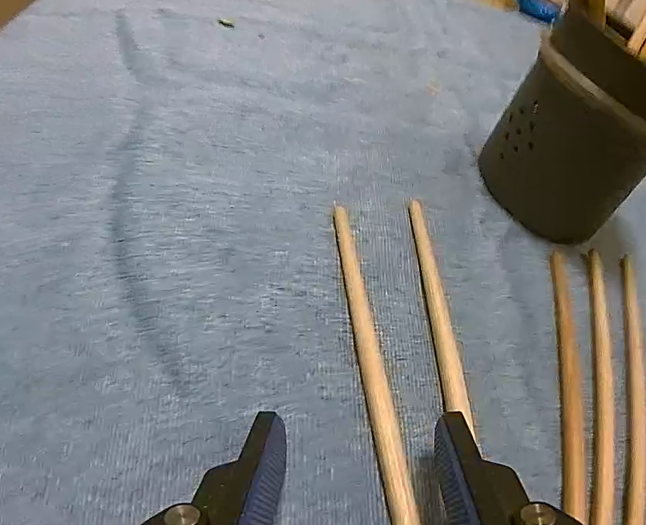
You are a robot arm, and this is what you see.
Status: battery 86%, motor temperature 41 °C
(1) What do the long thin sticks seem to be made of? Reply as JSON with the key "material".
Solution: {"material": "wood"}
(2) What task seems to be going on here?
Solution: The gripper seems to be picking up or sorting the sticks lying on the cloth.
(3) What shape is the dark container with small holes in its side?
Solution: It is roughly cylindrical, like a cup.
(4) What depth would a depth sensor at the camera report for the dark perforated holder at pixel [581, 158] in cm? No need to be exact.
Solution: 18 cm
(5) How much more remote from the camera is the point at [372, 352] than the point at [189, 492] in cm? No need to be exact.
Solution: 3 cm
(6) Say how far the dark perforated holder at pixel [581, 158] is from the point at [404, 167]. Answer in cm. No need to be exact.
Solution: 8 cm
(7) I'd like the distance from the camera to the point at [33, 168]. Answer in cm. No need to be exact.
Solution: 17 cm
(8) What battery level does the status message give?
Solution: The battery level is 86%.
